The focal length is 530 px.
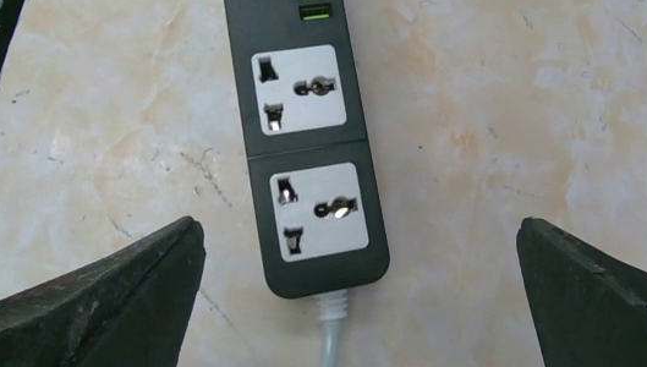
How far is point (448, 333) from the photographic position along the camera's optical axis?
233mm

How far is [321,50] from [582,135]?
0.135m

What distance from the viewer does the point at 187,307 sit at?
0.141 metres

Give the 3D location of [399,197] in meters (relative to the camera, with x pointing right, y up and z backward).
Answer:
(0.035, -0.006, -0.239)

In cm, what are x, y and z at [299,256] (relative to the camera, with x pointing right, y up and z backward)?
(-0.9, -2.7, -20.4)

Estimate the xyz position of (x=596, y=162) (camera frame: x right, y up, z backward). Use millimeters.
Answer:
(133, 10, -245)

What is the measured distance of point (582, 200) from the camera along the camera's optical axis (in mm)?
243

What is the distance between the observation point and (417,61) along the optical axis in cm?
24.7

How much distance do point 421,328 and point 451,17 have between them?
0.147m

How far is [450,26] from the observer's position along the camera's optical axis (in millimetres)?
250

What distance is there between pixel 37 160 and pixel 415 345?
0.179 m

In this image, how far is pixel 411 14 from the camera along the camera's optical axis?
25.0 cm

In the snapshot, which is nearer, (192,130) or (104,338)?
(104,338)

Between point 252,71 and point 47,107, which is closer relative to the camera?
point 252,71

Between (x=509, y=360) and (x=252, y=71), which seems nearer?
(x=252, y=71)

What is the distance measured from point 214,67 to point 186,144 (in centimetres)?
3.7

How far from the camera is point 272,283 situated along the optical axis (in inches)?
8.00

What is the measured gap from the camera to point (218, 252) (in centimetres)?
23.3

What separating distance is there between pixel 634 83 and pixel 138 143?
0.239 meters

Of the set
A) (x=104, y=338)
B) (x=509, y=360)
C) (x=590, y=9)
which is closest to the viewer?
(x=104, y=338)

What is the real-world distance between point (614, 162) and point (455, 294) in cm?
10.3

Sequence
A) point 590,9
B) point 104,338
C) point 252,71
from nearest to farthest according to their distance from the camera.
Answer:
point 104,338 < point 252,71 < point 590,9

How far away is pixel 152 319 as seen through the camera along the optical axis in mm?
118
